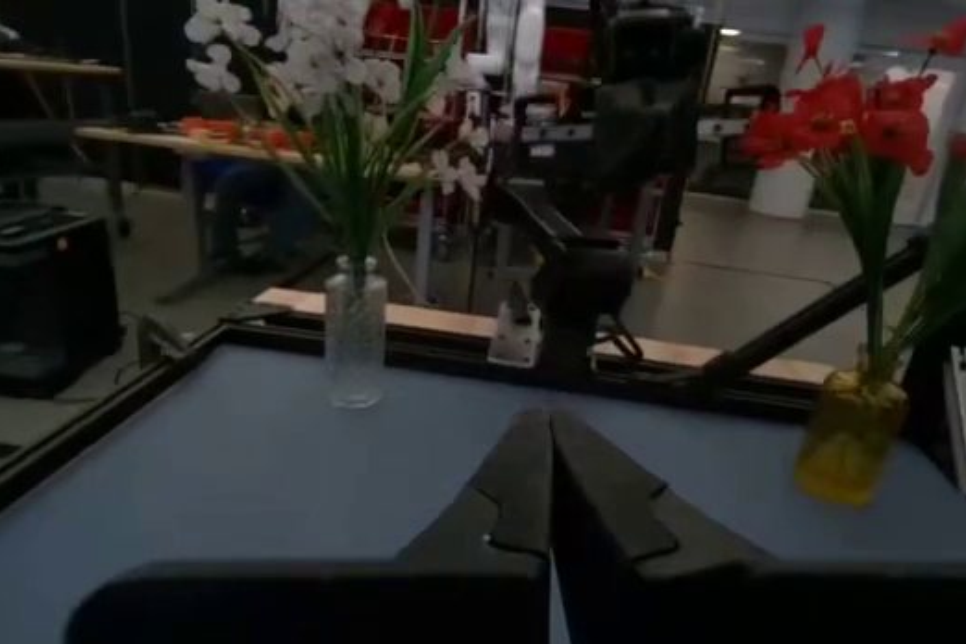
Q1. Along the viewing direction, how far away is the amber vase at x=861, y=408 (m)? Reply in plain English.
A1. 0.467 m from the camera.

